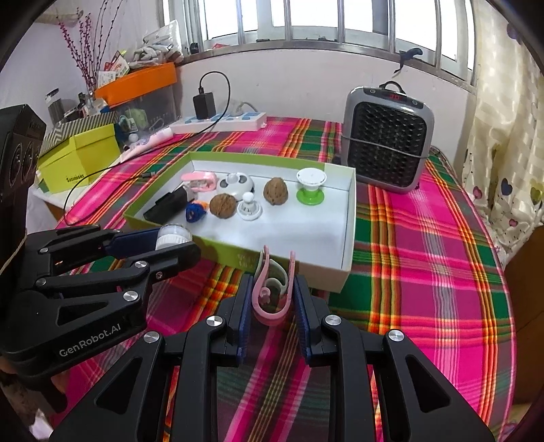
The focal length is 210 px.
which of pixel column 406, row 281 and pixel column 223, row 81 does the camera see from farther away
Reply in plain English.
Answer:
Pixel column 223, row 81 is farther.
quick q: pixel column 441, row 229 farther from cam than pixel column 124, row 181? Reply YES or NO.
Answer:
NO
Does pixel column 355, row 243 lie beyond 40cm of the camera? Reply YES or NO.
Answer:
NO
How much distance separates the camera from pixel column 420, row 207 in cm? Reply in plain English.
Answer:
Pixel column 420, row 207 sits about 22.8cm away.
What's the as-the-crow-flies distance from pixel column 223, row 81 to pixel column 124, row 181 in cm? Reply in plain English.
Answer:
42.3cm or so.
Depth estimate for pixel column 207, row 137, please. (Unit: cm) Reply in plain English.
Answer:
It's 41.6cm away.
